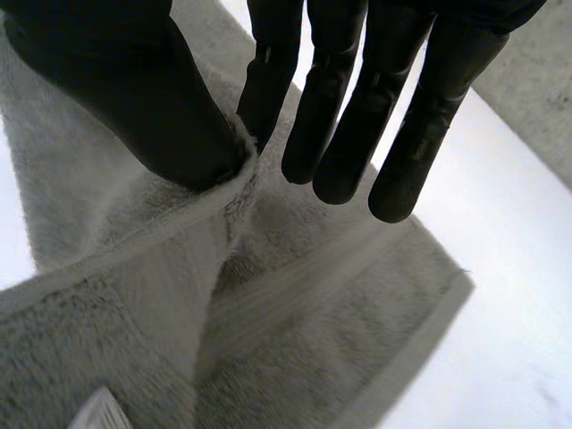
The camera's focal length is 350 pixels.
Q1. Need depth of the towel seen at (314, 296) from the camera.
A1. Approximately 22.0 cm.

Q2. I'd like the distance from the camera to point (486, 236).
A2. 36.0 cm or so.

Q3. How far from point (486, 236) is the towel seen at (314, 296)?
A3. Just about 23.7 cm.

